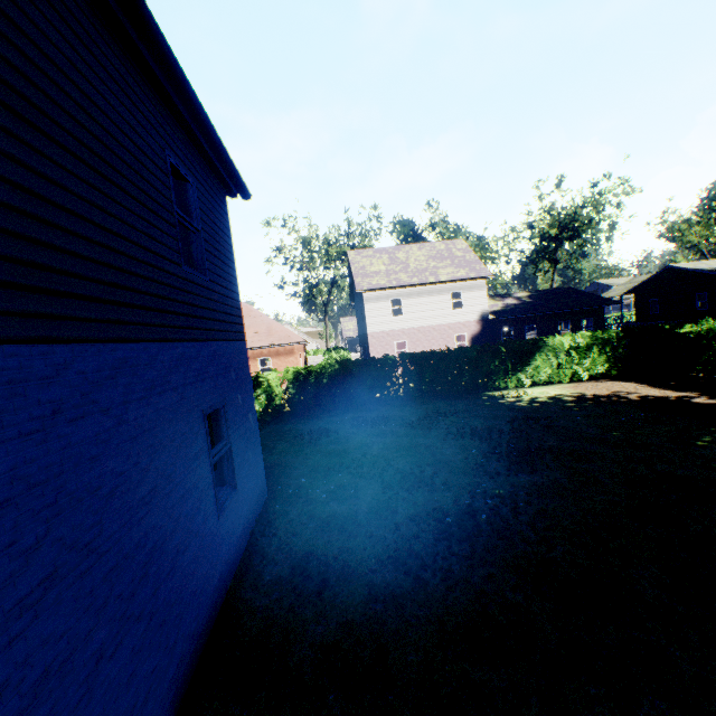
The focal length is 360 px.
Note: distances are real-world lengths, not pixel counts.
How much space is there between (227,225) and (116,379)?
17.7ft

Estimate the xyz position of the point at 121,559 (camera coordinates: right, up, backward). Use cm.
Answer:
(-188, -161, -285)

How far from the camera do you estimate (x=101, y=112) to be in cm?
335

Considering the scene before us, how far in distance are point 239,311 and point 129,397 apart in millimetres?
4666

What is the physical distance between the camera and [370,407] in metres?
16.5

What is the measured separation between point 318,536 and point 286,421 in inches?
390

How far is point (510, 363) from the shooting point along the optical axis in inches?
644

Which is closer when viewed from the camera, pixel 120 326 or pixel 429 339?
pixel 120 326

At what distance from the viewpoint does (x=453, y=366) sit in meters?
16.4

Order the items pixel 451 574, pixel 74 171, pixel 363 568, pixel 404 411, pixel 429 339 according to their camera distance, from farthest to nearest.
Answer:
pixel 429 339
pixel 404 411
pixel 363 568
pixel 451 574
pixel 74 171

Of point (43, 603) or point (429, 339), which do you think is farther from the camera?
point (429, 339)

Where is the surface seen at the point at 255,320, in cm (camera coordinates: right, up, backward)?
(-879, 322, -3073)

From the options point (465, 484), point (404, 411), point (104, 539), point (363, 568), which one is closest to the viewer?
point (104, 539)

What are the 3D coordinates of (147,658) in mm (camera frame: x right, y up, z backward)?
(-1782, -2538, -3025)

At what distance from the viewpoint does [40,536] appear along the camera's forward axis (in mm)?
2148

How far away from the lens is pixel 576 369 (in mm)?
16250

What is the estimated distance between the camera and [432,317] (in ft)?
96.2

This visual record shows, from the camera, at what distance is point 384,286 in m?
28.7

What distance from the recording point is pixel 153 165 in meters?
4.33

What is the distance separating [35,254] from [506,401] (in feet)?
48.8

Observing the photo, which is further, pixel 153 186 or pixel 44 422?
pixel 153 186

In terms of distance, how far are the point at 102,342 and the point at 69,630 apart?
78.5 inches

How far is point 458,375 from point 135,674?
1621cm
